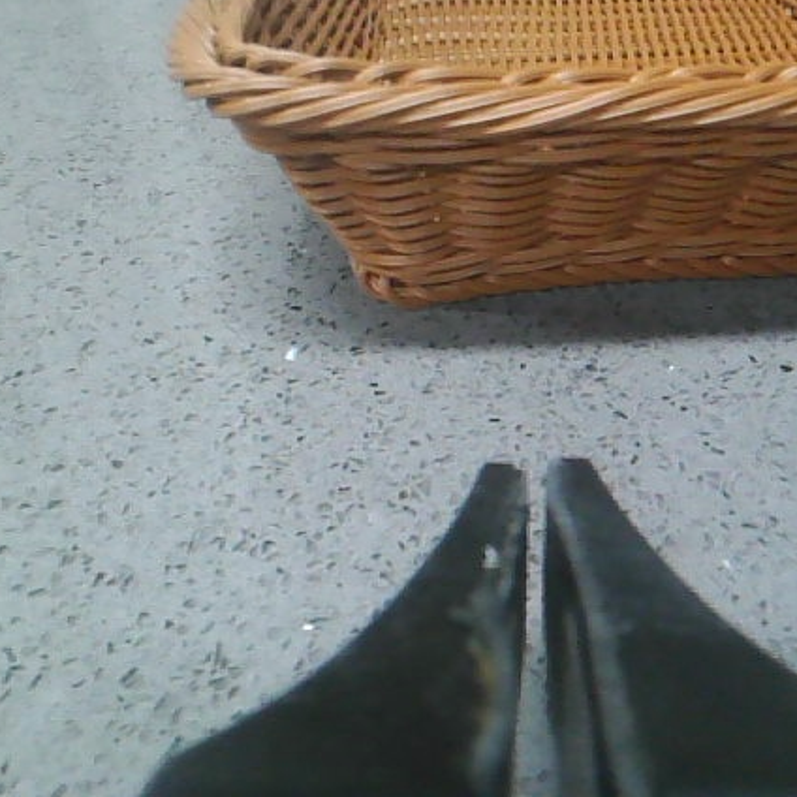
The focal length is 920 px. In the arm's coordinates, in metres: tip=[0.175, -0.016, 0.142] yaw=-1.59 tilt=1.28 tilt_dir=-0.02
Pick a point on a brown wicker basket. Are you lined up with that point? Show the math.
Brown wicker basket: at (517, 91)
Spot straight below the gripper: (513, 730)
Gap right in the picture: about -0.005 m
Gap up in the picture: about 0.086 m
Picture right, in the arm's axes = (cos(yaw), sin(yaw)) = (cos(-1.59), sin(-1.59)) = (-0.019, -1.000)
Picture up, in the arm's axes = (-sin(yaw), cos(yaw)) = (1.000, -0.019)
Move = gap right * picture right + gap up * picture up = -0.005 * (-0.019, -1.000) + 0.086 * (1.000, -0.019) = (0.086, 0.003) m
Target = tip + move = (0.175, -0.016) + (0.086, 0.003) = (0.261, -0.013) m
Length of the move = sqrt(0.086^2 + 0.003^2) = 0.086 m
Lined up (within 0.02 m)? 0.086 >= 0.02, so no
